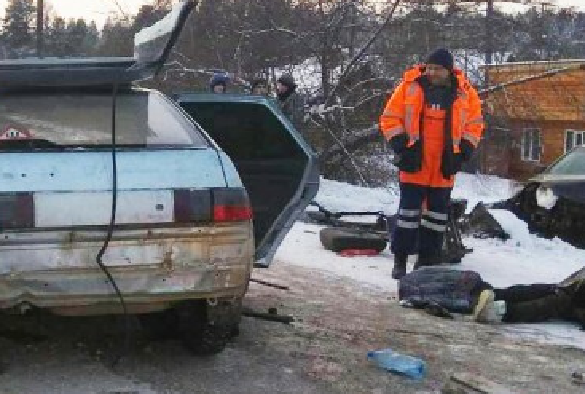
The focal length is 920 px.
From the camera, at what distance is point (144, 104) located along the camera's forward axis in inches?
200

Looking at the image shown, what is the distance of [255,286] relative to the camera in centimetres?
709

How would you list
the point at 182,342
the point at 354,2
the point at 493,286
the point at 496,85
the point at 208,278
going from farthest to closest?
the point at 496,85 > the point at 354,2 > the point at 493,286 > the point at 182,342 > the point at 208,278

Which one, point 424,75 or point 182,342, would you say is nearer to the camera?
point 182,342

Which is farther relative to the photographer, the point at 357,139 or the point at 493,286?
the point at 357,139

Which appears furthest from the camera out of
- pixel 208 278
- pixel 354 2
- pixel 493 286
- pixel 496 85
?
pixel 496 85

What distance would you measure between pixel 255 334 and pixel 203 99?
151cm

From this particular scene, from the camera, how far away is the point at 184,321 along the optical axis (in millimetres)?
5115

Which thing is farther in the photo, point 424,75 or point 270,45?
point 270,45

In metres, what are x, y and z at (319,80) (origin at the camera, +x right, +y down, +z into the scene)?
(0.44, -1.90, 15.20)

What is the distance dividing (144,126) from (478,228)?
19.3 feet

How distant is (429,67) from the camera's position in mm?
7489

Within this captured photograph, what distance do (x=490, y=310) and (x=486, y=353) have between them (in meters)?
0.85

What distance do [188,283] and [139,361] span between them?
825 mm

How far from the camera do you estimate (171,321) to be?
5.36 metres

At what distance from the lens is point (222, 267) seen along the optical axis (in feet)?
14.6

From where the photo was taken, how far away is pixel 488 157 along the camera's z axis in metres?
25.2

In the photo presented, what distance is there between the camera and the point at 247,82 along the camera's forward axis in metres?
15.4

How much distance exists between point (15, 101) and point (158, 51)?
2.69ft

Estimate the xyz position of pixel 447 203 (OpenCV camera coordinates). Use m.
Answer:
(1.28, 0.05, 7.75)

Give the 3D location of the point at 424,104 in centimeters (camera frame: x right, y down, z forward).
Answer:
(106, -74, 750)

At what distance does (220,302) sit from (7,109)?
5.02 feet

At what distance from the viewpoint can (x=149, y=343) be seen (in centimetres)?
530
